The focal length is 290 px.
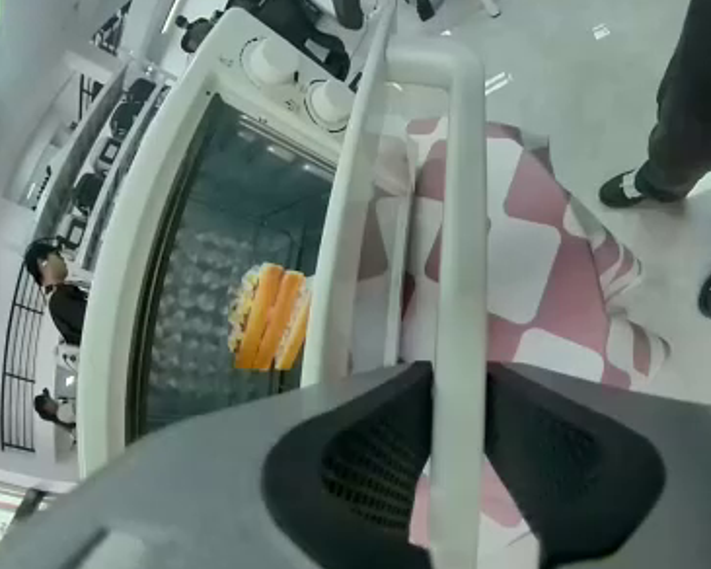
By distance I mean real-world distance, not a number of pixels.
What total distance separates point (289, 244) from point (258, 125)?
0.897ft

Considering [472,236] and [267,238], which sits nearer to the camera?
[472,236]

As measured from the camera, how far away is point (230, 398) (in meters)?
0.438

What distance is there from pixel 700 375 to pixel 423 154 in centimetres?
89.1

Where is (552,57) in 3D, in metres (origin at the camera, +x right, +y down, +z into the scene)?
(0.788, -0.962, 0.816)

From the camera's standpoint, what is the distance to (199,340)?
16.32 inches

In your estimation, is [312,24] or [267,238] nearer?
[267,238]

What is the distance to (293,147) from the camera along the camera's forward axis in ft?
0.816

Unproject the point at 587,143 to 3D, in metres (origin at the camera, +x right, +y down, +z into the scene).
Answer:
(0.777, -0.469, 0.716)

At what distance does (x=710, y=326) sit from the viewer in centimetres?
41.7

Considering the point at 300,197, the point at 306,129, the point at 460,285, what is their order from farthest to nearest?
the point at 300,197
the point at 306,129
the point at 460,285

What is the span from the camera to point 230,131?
0.767ft

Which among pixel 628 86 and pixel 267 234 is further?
pixel 628 86

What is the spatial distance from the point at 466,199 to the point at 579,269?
153 mm

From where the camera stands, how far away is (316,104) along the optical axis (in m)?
0.231

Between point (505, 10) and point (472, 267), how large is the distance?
6.149 ft

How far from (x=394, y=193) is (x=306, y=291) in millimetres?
138

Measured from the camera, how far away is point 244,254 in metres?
0.451

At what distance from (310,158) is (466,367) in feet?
0.764

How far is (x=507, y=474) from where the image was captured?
0.312 feet

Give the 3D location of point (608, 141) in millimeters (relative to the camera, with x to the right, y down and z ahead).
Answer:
(823, -457, 654)

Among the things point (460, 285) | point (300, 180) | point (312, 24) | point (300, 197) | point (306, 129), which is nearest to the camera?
point (460, 285)

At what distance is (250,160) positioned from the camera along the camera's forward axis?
0.278 m
